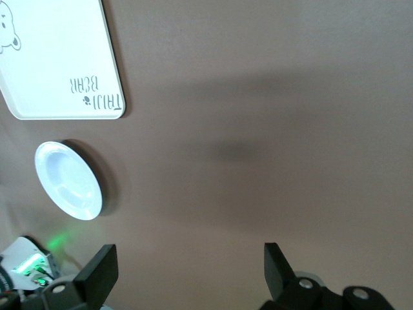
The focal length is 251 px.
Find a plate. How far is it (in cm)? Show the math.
Pixel: (67, 181)
Edges: (41, 144), (96, 217)
Size in the image = √((96 - 41)² + (217 - 144)²) = 91 px
Actual size ≈ 21.7 cm
Depth = focal length · actual size / size in the image = 251 · 21.7 / 91 = 59.9 cm
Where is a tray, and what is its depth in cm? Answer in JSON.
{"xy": [62, 57], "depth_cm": 50.2}
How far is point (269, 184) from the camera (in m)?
0.423
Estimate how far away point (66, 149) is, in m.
0.561
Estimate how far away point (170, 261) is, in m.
0.621
